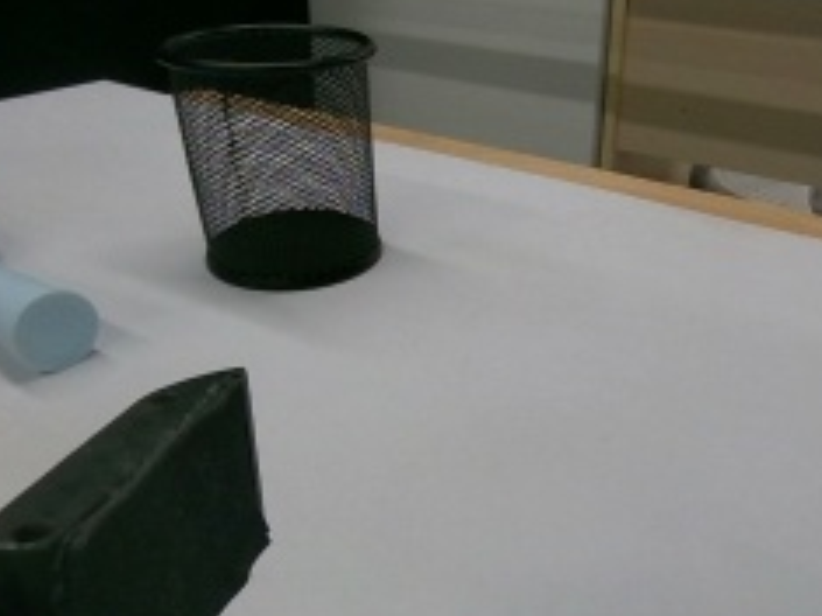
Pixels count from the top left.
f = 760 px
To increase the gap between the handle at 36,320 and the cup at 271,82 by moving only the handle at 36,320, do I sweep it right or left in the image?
left
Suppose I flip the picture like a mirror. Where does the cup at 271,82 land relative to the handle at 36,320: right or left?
left
